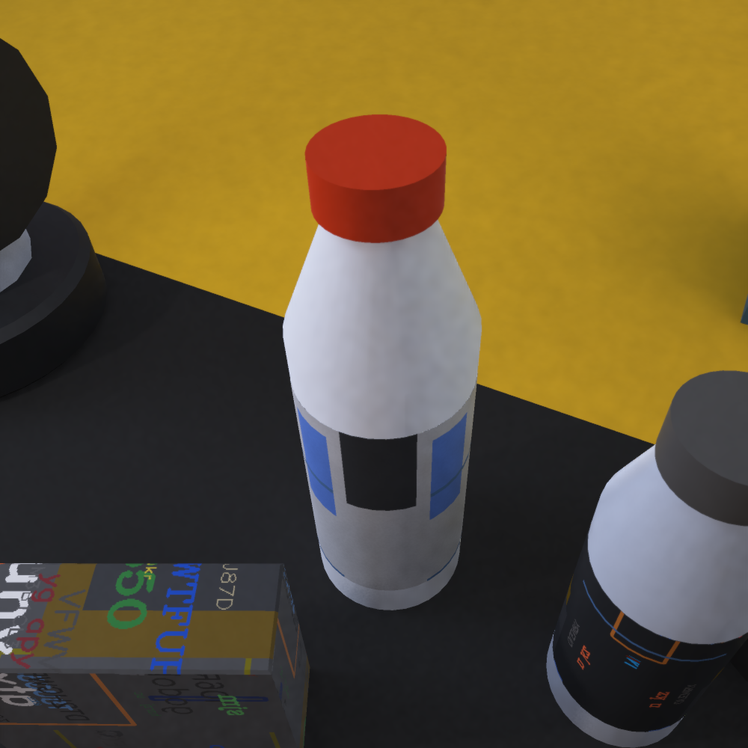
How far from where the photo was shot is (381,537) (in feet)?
0.735

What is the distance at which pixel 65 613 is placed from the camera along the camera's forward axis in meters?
0.187

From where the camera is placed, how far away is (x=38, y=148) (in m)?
0.302

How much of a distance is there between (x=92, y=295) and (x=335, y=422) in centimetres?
21.2

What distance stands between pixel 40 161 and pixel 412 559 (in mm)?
220

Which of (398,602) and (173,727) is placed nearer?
(173,727)

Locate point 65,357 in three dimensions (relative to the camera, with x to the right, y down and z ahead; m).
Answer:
(-0.142, -0.007, 0.343)

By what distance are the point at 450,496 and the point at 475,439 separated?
0.090 meters

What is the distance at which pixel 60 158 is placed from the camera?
190.1cm

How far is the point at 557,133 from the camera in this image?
6.238ft

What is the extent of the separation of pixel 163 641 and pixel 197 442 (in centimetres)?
13.9

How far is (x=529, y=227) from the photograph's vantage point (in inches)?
64.54

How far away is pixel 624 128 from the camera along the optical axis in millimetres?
1907

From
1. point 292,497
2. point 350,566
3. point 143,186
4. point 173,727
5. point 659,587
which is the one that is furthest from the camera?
point 143,186

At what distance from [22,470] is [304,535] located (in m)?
0.123

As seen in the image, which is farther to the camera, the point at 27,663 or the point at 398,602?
the point at 398,602

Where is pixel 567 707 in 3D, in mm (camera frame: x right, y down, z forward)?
(60, 104, 231)

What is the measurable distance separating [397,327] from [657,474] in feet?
0.213

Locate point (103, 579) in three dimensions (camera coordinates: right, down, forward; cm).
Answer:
(-7.0, 5.3, 19.3)

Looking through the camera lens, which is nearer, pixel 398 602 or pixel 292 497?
pixel 398 602

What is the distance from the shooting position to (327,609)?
26.1cm

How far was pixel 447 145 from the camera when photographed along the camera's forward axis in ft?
6.170

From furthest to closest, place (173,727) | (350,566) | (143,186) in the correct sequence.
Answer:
(143,186), (350,566), (173,727)
